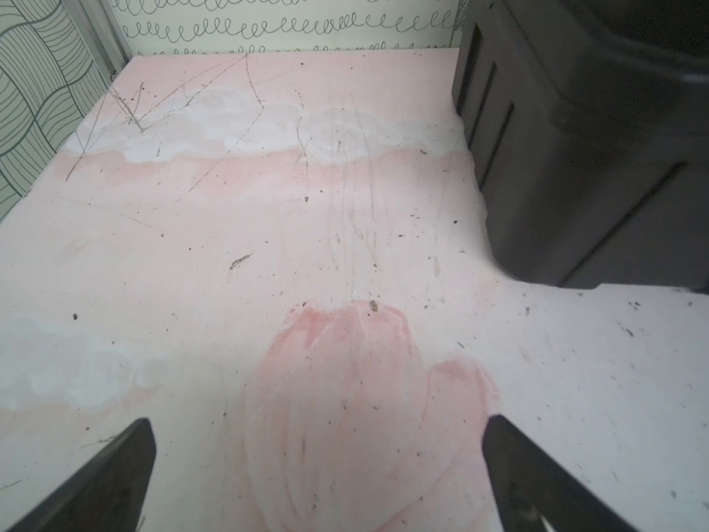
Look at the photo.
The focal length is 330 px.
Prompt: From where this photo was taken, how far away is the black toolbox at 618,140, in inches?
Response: I'd estimate 4.7 inches.

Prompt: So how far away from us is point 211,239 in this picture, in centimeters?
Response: It's about 20.2 centimeters away.

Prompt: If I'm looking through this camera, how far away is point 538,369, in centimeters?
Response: About 16.5 centimeters.

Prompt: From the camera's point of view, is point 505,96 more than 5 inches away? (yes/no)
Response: yes

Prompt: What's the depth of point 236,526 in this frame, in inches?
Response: Estimated at 5.0 inches.

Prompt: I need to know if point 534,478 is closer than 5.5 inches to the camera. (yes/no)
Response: yes

